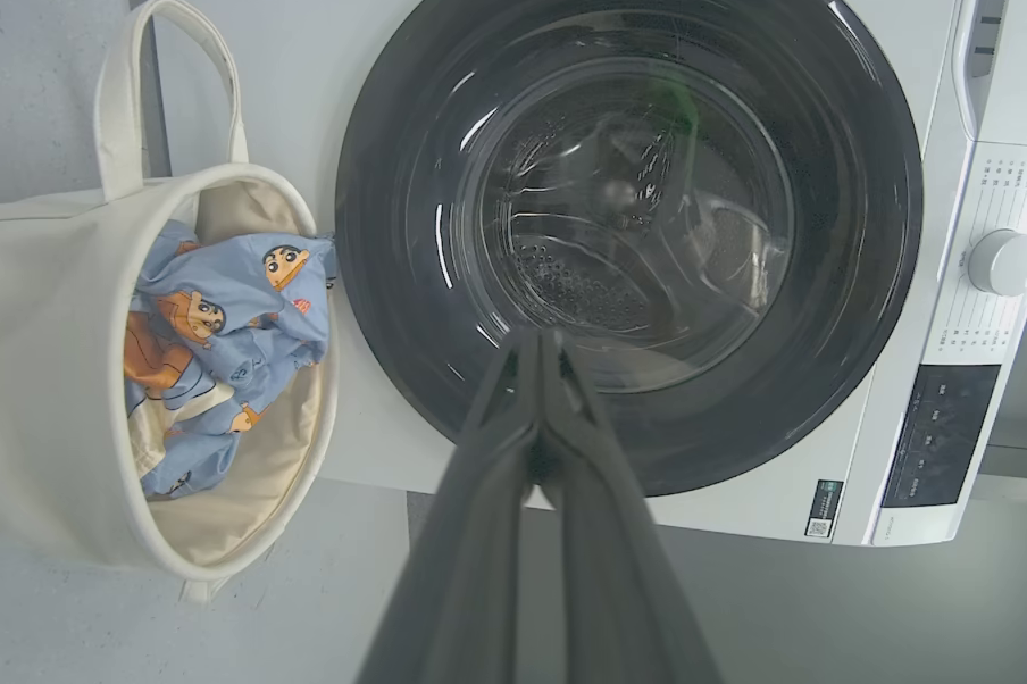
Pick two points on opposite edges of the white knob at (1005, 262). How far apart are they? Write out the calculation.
True size ≈ 6.2 cm
Opposite edges: (997, 293), (1015, 231)
Size in pixels = √((1015 − 997)² + (293 − 231)²) = 65 px
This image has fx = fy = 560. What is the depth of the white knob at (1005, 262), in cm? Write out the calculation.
Depth = focal length × true size / size in pixels = 560 × 6.2 / 65 = 53.4 cm
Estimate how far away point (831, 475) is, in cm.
59.3
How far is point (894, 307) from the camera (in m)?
0.520
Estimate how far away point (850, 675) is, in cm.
140.3
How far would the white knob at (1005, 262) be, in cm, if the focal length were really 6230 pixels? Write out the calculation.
Depth = focal length × true size / size in pixels = 6230 × 6.2 / 65 = 594.2 cm
